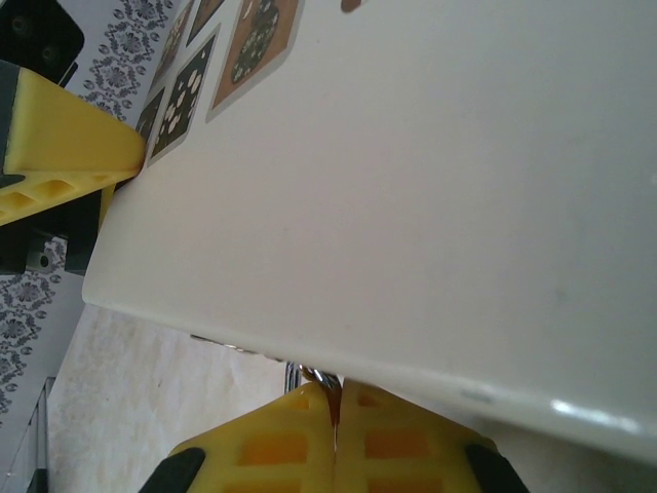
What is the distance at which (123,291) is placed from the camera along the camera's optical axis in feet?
0.361

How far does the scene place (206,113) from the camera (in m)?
0.100

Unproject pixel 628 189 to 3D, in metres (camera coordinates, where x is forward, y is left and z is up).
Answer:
(0.032, -0.024, 0.005)

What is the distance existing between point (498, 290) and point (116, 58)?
29.55 inches

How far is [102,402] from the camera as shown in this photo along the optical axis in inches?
14.89

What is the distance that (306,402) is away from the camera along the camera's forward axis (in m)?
0.081

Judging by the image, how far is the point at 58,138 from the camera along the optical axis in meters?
0.121

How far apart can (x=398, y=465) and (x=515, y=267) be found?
39 millimetres

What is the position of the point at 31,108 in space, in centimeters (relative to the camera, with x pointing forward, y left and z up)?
(11.6, 8.7, 4.1)

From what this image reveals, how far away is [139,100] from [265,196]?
69.8 cm

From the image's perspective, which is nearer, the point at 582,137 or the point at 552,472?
the point at 582,137

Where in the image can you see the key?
(310, 373)

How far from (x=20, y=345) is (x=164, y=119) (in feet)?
2.175

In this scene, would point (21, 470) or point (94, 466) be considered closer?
point (94, 466)

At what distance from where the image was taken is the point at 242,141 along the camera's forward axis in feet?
0.259

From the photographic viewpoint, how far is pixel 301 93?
68mm

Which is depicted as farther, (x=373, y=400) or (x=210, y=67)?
(x=210, y=67)

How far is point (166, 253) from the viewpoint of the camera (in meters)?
0.093
